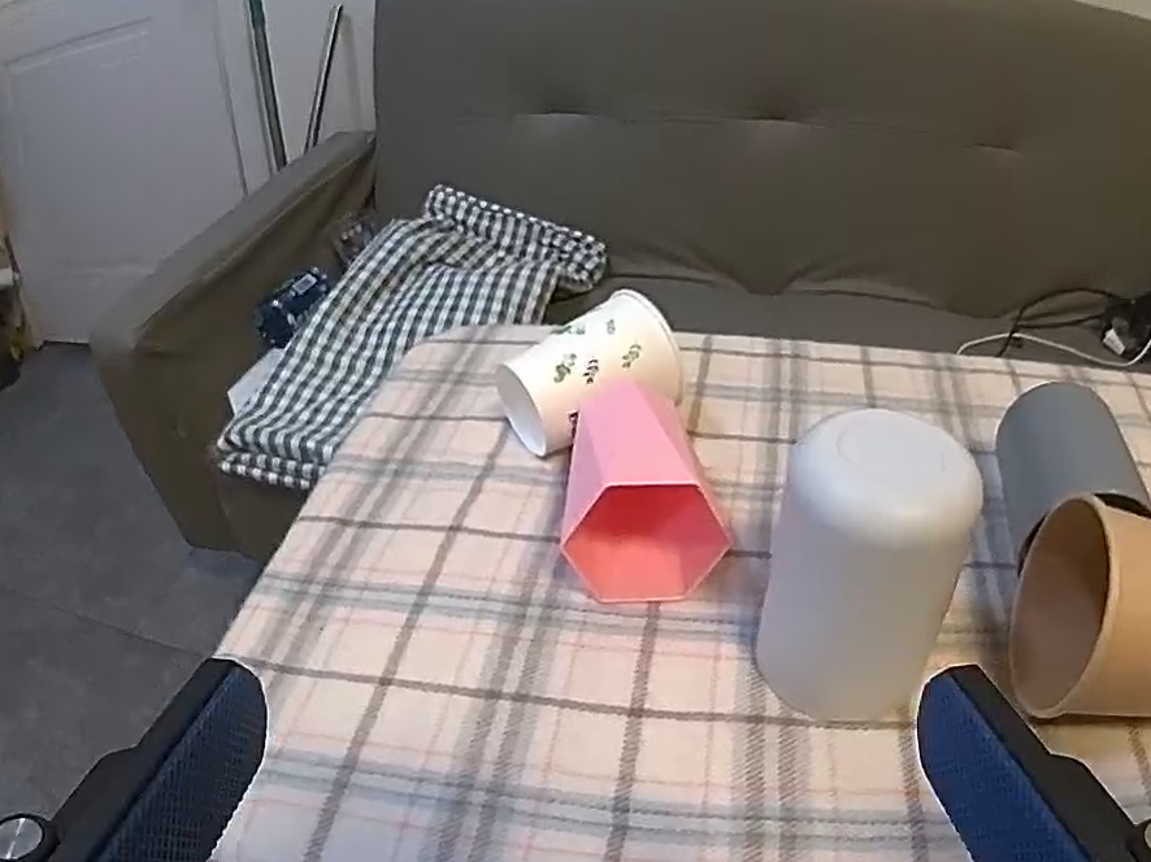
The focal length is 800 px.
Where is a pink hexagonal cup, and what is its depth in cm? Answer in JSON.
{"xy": [646, 509], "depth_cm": 31.8}
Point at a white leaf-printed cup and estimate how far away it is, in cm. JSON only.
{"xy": [587, 375], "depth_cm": 39.8}
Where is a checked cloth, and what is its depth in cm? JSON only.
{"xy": [425, 308], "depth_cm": 89.9}
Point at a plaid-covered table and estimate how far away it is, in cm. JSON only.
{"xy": [568, 762], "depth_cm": 27.3}
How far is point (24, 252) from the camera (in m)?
1.556
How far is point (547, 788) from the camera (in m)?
0.264
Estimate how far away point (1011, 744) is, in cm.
8.3
